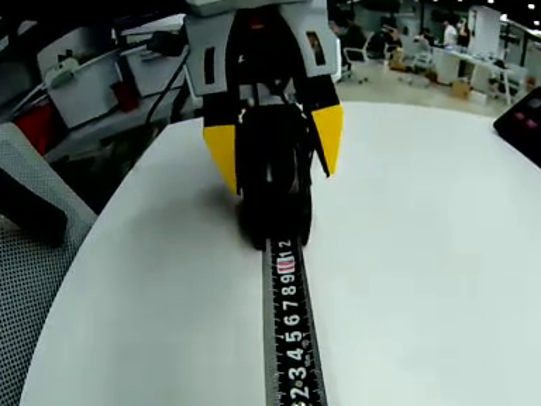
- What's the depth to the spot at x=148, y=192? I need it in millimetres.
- 309 mm.
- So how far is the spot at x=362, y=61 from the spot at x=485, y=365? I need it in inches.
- 196 in.
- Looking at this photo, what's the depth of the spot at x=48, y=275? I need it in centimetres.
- 22 cm.
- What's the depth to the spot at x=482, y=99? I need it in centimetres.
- 302 cm.
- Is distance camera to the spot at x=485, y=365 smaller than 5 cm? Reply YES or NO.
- NO.
